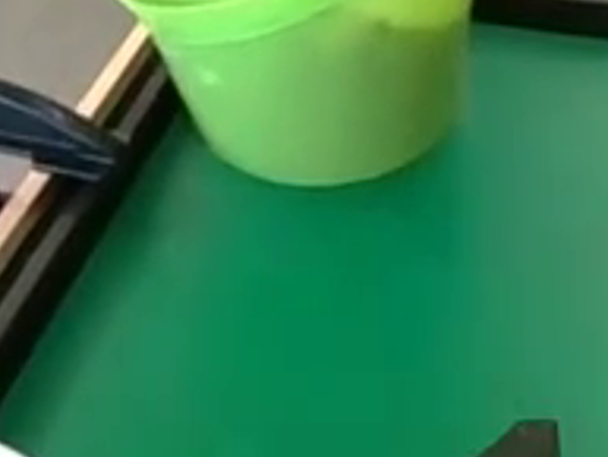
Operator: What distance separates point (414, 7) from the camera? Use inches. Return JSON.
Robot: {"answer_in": 13.9}
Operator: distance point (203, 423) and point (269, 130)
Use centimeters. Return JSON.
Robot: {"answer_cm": 11.2}
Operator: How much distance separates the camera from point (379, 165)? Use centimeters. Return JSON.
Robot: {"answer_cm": 40.8}
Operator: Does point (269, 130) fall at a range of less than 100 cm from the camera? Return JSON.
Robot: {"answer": true}
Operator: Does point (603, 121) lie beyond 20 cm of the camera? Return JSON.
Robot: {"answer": true}
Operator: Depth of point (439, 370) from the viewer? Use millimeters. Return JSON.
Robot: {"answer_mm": 345}
